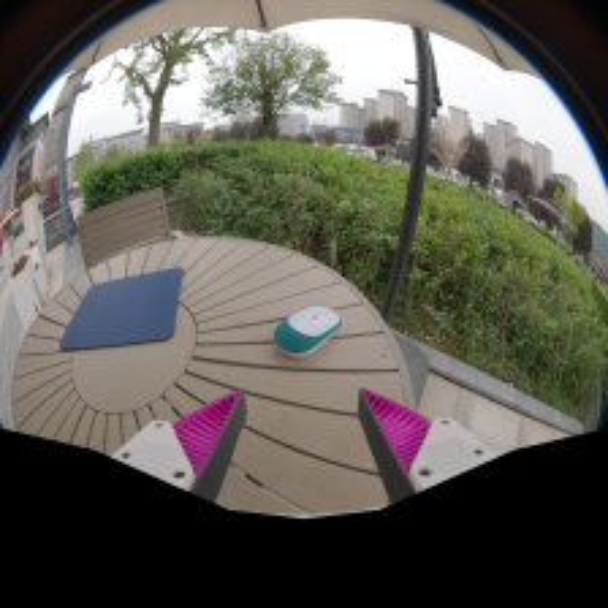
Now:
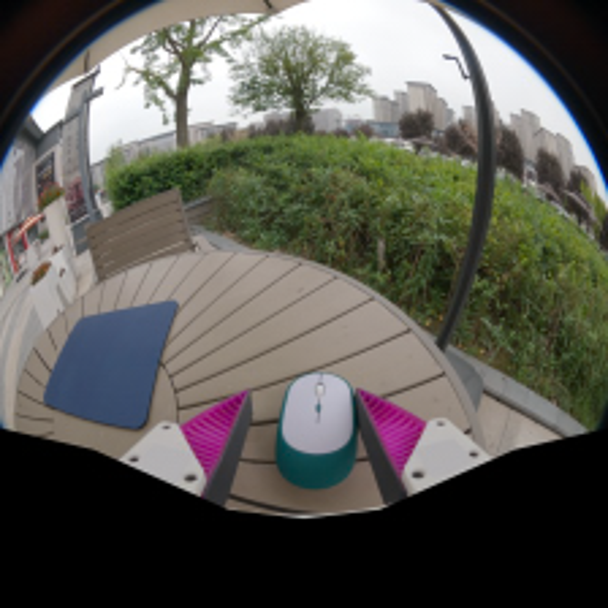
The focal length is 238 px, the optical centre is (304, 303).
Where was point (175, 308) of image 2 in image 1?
[181, 272]
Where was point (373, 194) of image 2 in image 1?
[329, 199]
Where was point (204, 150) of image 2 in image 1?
[174, 151]
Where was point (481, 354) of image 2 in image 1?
[428, 339]
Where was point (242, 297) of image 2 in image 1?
[231, 265]
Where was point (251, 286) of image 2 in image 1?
[235, 259]
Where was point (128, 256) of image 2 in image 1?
[114, 246]
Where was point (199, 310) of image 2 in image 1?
[201, 273]
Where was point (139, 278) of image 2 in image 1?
[142, 256]
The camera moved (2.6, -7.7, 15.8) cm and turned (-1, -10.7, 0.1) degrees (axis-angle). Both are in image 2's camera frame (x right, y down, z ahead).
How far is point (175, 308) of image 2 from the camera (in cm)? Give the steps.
Match in image 1: (181, 272)
Lens distortion: too large to triangulate
Depth ≈ 30.8 cm
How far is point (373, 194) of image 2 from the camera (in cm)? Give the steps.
Match in image 1: (329, 199)
Lens distortion: too large to triangulate
Depth ≈ 145.1 cm
